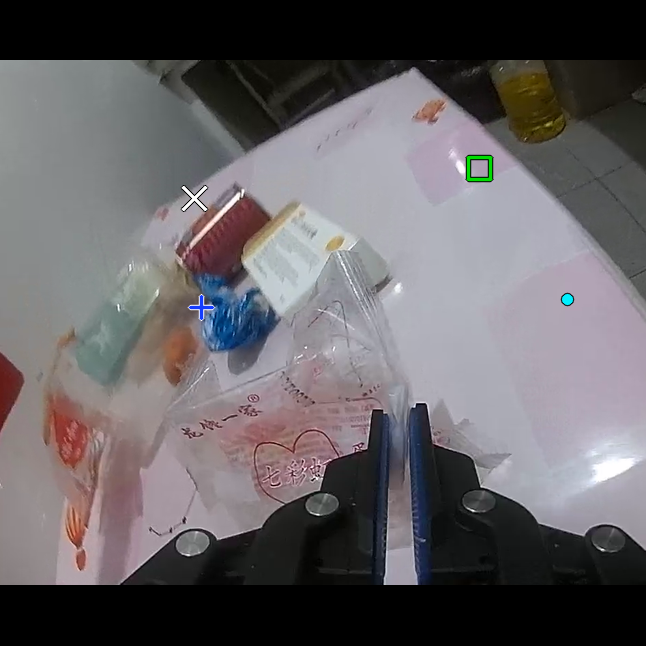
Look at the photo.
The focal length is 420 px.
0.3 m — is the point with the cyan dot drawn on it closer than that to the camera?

Yes.

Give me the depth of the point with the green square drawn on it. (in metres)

0.282 m.

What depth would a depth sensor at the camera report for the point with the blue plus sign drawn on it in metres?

0.420 m.

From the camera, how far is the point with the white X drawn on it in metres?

0.690 m.

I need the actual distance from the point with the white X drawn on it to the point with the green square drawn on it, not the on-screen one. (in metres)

0.541 m.

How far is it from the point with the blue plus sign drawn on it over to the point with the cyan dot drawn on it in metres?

0.343 m.

